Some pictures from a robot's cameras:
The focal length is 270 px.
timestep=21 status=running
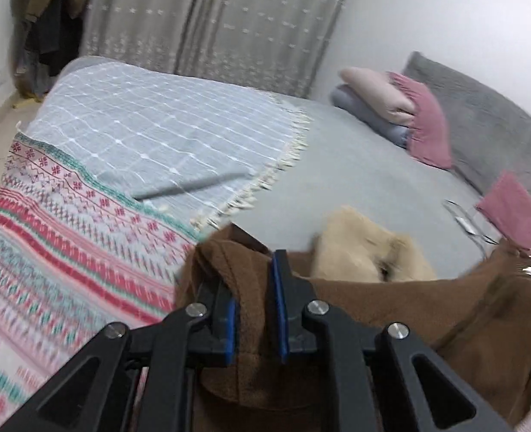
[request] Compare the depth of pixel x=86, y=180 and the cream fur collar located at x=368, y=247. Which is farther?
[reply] the cream fur collar located at x=368, y=247
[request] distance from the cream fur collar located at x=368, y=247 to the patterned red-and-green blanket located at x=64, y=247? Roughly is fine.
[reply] 16 inches
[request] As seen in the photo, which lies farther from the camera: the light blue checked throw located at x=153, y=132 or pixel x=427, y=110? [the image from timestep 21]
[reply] pixel x=427, y=110
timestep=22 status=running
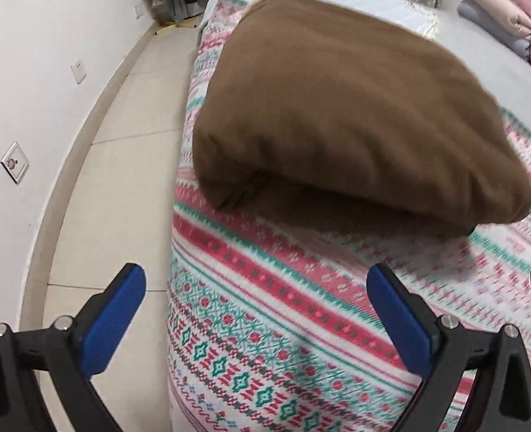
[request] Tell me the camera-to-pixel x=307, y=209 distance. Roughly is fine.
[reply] 9 inches
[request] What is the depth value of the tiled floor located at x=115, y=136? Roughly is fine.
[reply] 36 inches
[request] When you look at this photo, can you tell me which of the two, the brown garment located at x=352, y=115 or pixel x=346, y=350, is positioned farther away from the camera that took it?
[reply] pixel x=346, y=350
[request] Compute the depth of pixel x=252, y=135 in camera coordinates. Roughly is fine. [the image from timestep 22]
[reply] 6 inches
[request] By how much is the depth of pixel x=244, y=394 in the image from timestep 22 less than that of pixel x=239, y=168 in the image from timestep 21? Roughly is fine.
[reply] 13 inches
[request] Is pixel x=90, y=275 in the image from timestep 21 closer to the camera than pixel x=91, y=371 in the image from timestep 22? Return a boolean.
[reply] false
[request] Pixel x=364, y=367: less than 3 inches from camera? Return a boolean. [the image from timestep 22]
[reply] false
